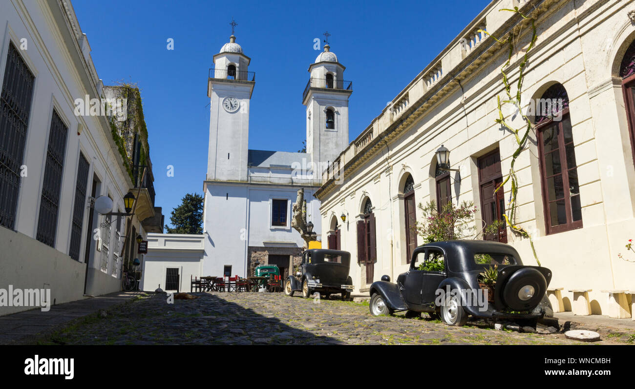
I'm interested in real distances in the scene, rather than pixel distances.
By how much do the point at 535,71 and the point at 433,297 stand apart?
505 cm

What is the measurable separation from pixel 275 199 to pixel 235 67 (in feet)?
36.7

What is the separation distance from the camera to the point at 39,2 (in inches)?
304

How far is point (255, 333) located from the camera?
598 centimetres

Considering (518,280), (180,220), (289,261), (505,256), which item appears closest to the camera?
(518,280)

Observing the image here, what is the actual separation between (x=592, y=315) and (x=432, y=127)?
283 inches

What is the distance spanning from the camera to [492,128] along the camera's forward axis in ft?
35.2

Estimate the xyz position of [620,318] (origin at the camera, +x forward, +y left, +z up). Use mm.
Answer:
(6934, -4414, -1817)

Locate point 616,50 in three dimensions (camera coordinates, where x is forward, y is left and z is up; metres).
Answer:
(7.53, -4.74, 2.28)

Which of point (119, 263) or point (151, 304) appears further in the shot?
point (119, 263)

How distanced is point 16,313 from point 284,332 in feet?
12.6

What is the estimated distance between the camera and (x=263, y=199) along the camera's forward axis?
35.6 m

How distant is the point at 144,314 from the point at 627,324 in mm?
7514

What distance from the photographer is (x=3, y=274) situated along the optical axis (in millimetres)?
6258

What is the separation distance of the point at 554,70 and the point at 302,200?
15731 mm

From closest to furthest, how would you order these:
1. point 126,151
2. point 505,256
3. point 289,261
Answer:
1. point 505,256
2. point 126,151
3. point 289,261

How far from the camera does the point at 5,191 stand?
669 centimetres

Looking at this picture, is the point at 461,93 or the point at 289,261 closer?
the point at 461,93

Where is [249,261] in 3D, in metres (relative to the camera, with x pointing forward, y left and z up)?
(34.12, 4.86, -4.80)

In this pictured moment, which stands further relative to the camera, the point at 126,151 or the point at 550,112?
the point at 126,151

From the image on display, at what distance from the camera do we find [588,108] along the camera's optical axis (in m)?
7.99

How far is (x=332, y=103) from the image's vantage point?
128 feet
